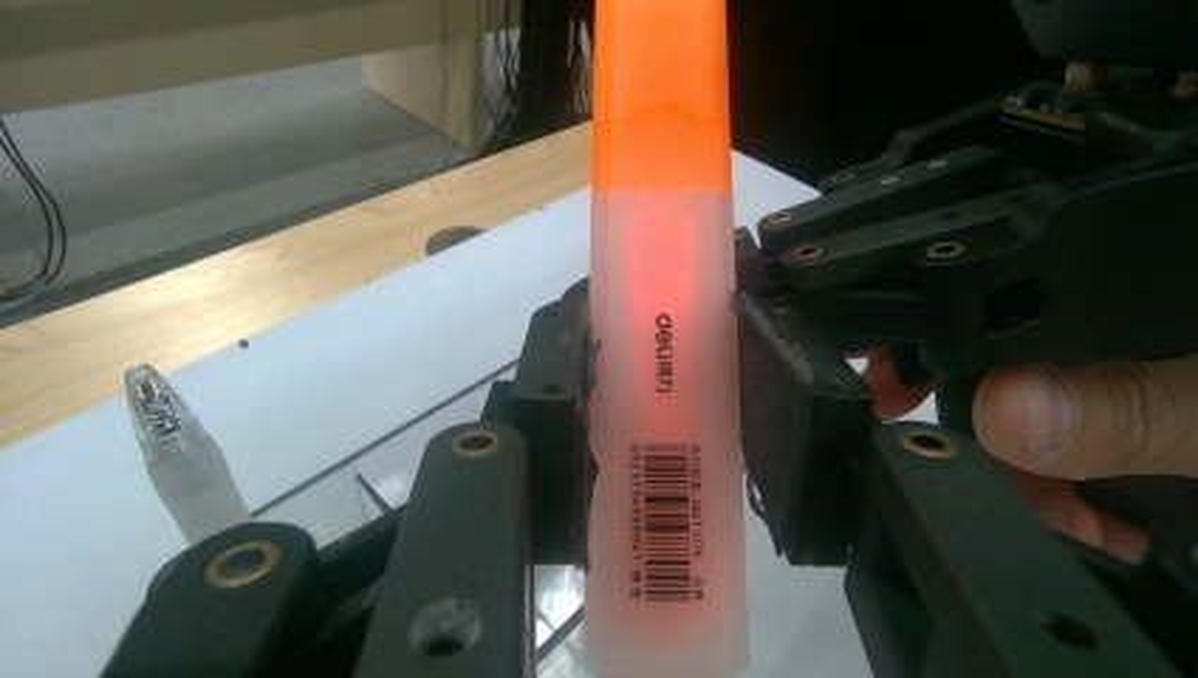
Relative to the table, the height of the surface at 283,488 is 0.0 centimetres.
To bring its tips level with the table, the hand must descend 14.8 centimetres.
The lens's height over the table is 22.2 centimetres.
